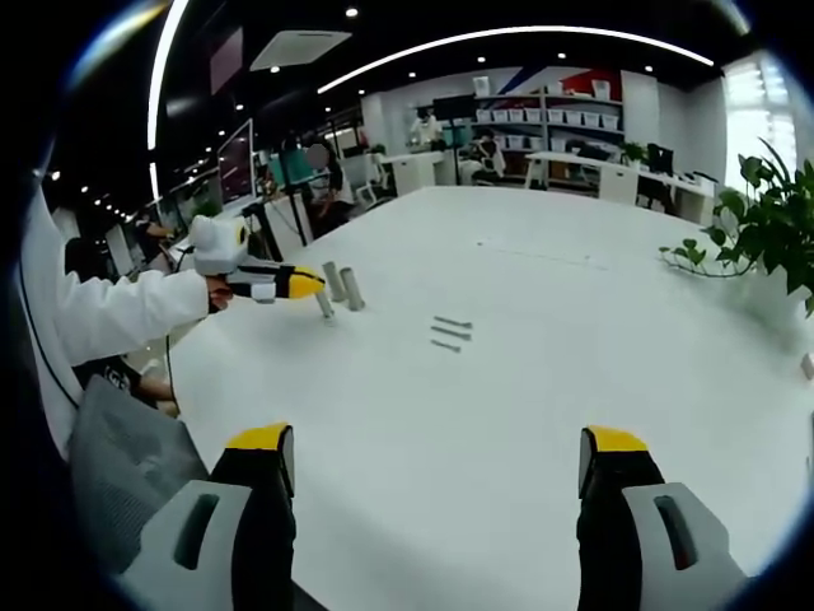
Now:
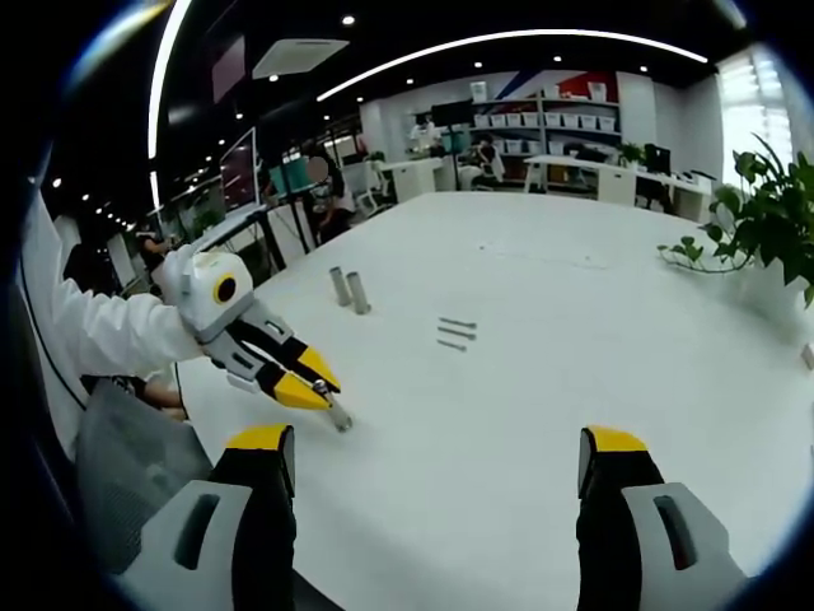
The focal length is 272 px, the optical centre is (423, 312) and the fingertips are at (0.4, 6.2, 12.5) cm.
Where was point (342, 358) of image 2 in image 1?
[336, 356]
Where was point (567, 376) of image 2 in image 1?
[564, 379]
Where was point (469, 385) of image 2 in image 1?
[464, 387]
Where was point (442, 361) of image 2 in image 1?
[437, 360]
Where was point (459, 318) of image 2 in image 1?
[455, 318]
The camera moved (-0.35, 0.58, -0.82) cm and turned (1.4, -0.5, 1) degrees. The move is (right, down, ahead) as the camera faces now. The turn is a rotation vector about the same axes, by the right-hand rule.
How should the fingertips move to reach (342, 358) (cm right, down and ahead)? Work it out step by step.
In image 1: (336, 356)
Lens distortion: small
Corrected for the turn = (336, 356) rotated by (-1.4, 0.5, -1) degrees = (339, 364)
Parallax in y = 364 - 358 = 6 px, too small to triangulate
Estimated depth ~ 33.5 cm
Right of the camera ~ -10.4 cm
Down from the camera ~ 6.0 cm
From the fingertips = (right, down, depth) - fingertips = (-10.4, 6.0, 33.5) - (0.4, 6.2, 12.5) = (-10.8, -0.2, 21.0) cm
Between the fingers? no
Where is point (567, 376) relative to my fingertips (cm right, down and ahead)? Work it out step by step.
In image 1: (564, 379)
Lens distortion: too large to triangulate
Estimated depth ~ 25.1 cm
Right of the camera ~ 15.2 cm
Down from the camera ~ 6.7 cm
From the fingertips = (right, down, depth) - fingertips = (15.2, 6.7, 25.1) - (0.4, 6.2, 12.5) = (14.8, 0.5, 12.6) cm
Between the fingers? no
